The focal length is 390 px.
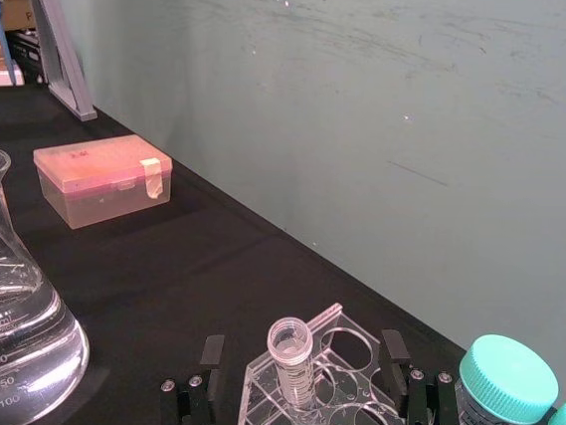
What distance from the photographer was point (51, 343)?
22.5cm

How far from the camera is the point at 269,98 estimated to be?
2.869ft

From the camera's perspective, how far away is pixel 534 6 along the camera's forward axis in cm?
50.3

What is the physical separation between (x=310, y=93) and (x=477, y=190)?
1.218 feet

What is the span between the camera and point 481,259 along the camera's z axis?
2.166 feet

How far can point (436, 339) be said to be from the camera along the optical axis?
1.108ft

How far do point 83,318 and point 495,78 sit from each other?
0.598 m

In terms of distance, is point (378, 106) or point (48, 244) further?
point (378, 106)

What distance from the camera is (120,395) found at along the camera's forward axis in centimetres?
25.4

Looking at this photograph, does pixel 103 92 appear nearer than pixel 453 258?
No

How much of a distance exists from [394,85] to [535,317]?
1.472 feet

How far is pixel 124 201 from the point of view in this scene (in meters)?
0.415

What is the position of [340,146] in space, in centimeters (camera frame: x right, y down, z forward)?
(11.6, -13.2, 78.7)

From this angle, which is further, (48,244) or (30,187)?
(30,187)

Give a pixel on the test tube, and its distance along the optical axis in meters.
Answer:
[289,362], 0.156 meters

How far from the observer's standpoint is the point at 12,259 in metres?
0.201

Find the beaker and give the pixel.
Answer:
(9, 299)

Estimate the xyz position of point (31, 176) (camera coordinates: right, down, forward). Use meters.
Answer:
(-0.300, -0.043, 0.465)

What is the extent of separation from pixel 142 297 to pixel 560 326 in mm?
629
